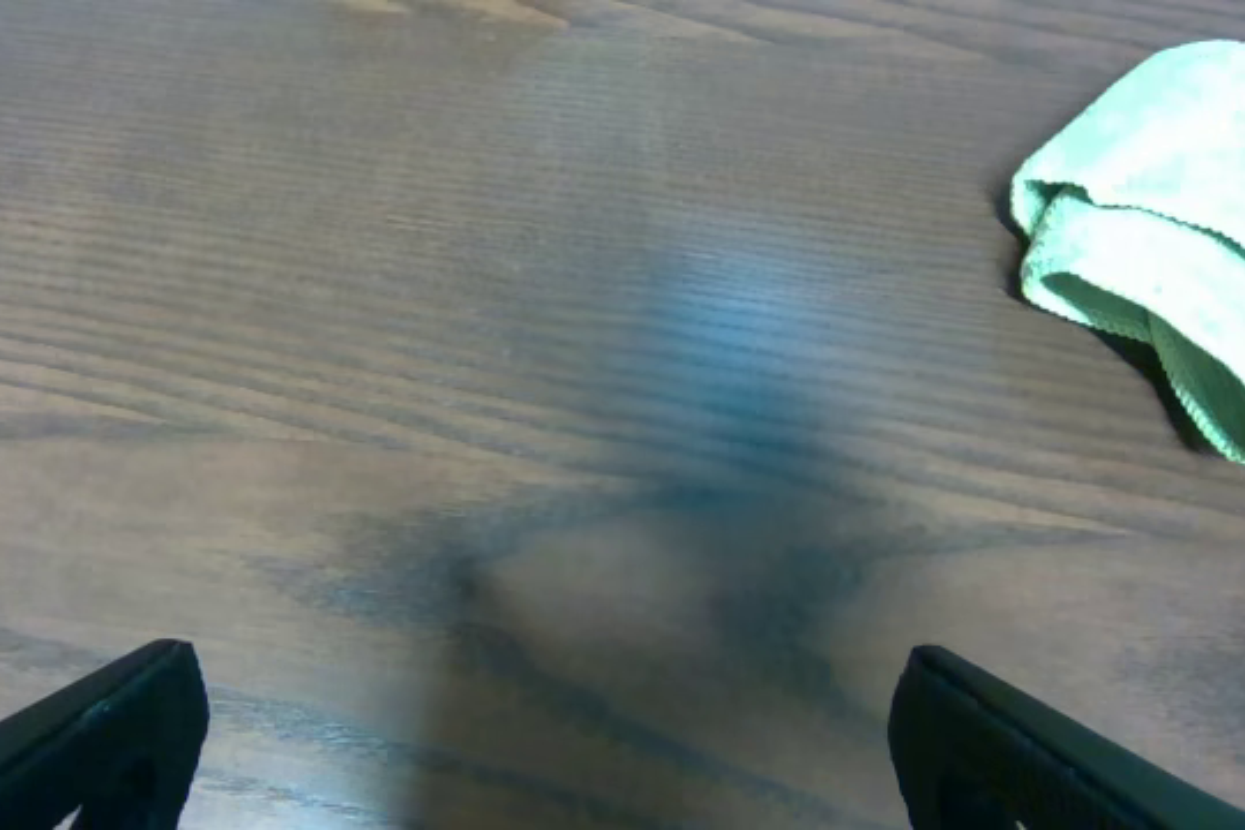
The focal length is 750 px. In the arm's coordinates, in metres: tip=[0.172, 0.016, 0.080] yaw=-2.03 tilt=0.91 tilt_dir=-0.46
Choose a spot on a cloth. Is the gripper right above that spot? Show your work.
Cloth: pixel (1142, 194)
Where the gripper would land: (534, 726)
Offset right in the picture ≈ 0.179 m
Offset up in the picture ≈ 0.146 m
Picture right, in the arm's axes = (cos(yaw), sin(yaw)) = (cos(-2.03), sin(-2.03)) = (-0.443, -0.896)
Picture up, in the arm's axes = (-sin(yaw), cos(yaw)) = (0.896, -0.443)
Move = offset right × picture right + offset up × picture up = 0.179 × (-0.443, -0.896) + 0.146 × (0.896, -0.443) = (0.052, -0.225) m
Target = tip + move = (0.172, 0.016) + (0.052, -0.225) = (0.224, -0.209) m
Distance to move = √(0.052² + (-0.225)²) = 0.231 m
Lined up (within 0.02 m)? 0.231 ≥ 0.02, so no
